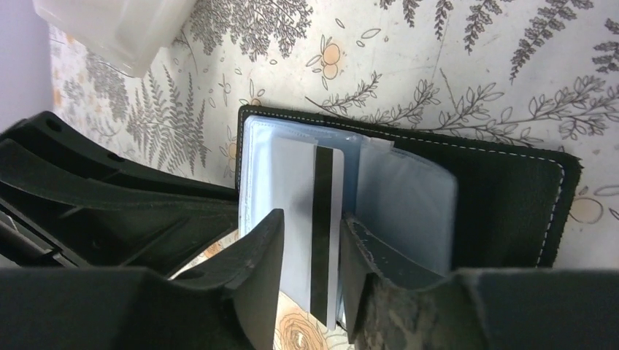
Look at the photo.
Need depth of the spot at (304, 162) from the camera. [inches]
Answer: 5.8
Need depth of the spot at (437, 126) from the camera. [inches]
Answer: 4.8
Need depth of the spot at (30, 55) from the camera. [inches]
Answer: 20.4
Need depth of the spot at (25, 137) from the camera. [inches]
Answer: 6.1
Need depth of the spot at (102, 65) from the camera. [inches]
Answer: 14.1
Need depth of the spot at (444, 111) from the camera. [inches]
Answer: 4.7
